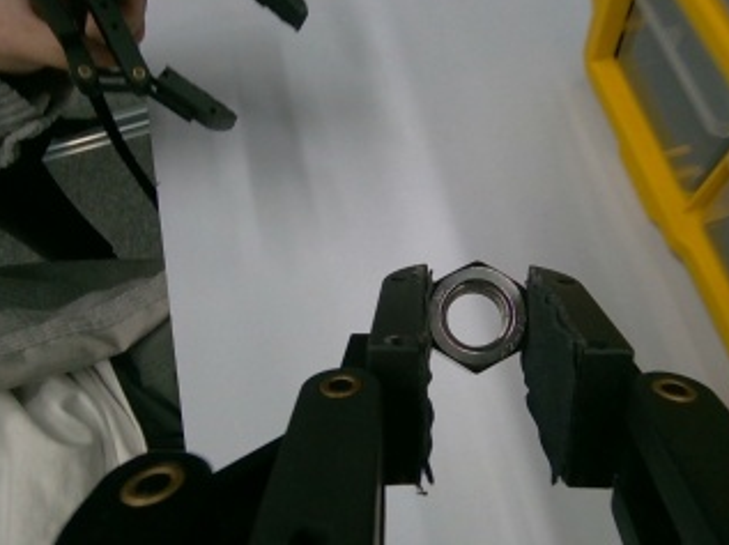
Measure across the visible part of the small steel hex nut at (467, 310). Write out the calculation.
Real span ≈ 1.9 cm
Edges: (433, 291), (521, 342)
Span in pixels = sqrt((521 - 433)^2 + (342 - 291)^2) = 102 px
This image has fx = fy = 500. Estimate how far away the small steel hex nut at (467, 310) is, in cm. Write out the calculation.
Depth = focal length * real span / span in pixels = 500 * 1.9 / 102 = 9.3 cm
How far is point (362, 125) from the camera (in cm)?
36.3
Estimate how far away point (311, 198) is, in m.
0.345
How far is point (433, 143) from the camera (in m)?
0.352
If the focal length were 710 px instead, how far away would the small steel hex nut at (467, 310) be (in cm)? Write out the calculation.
Depth = focal length * real span / span in pixels = 710 * 1.9 / 102 = 13.2 cm
